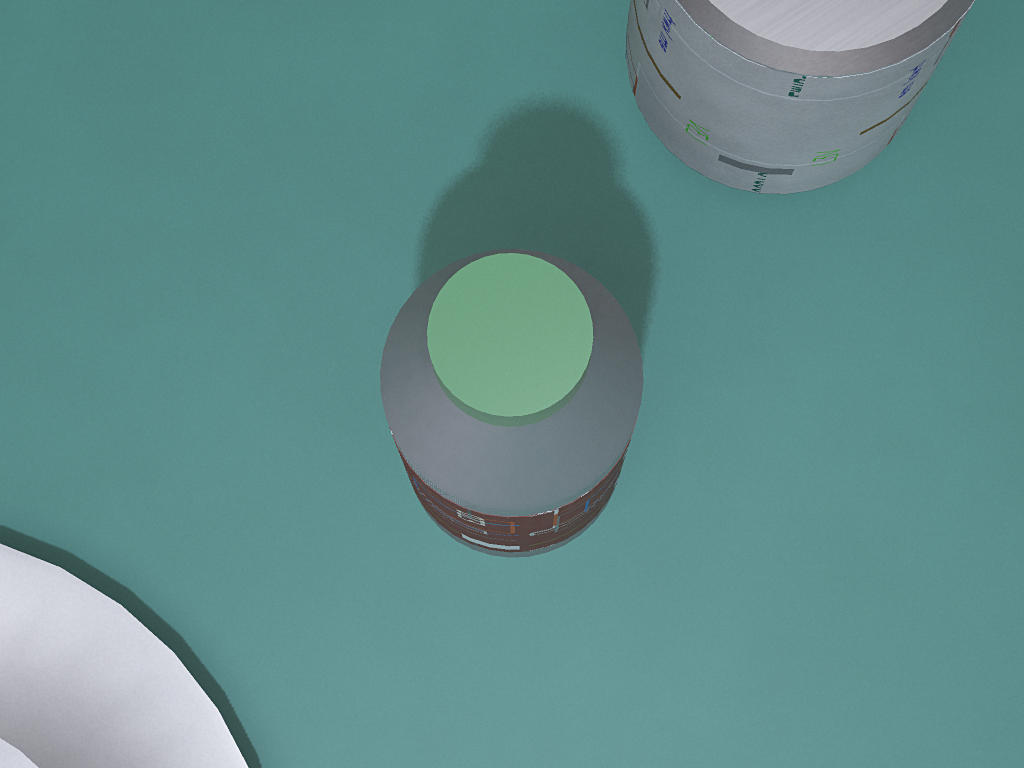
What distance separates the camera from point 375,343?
1.950ft

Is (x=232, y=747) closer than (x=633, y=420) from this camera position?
No

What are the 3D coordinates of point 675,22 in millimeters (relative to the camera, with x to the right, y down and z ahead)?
(35, -76, 511)

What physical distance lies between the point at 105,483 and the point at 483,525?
118 mm

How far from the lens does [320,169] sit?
0.602 metres

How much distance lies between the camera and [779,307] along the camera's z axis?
59.5 centimetres

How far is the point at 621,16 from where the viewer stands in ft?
1.993

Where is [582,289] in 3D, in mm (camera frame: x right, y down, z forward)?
(14, -18, 472)

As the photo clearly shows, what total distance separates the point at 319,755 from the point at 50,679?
0.217ft

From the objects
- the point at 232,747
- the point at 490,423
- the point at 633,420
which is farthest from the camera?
the point at 232,747

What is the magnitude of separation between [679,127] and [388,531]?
120mm

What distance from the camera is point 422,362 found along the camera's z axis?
46.1cm

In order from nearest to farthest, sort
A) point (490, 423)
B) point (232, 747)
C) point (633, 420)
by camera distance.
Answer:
point (490, 423) < point (633, 420) < point (232, 747)

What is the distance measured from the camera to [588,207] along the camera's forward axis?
60.0cm

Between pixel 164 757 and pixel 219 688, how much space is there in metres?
0.023

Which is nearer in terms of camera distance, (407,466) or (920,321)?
(407,466)

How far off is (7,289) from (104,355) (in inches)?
1.16

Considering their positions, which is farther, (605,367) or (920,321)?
(920,321)

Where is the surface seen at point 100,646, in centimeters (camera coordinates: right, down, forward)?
(-9.7, 6.2, 57.0)

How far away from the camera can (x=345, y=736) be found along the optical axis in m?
0.579

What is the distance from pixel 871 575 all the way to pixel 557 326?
178mm

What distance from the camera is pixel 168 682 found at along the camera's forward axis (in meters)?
0.568

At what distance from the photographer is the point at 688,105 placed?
1.809 feet
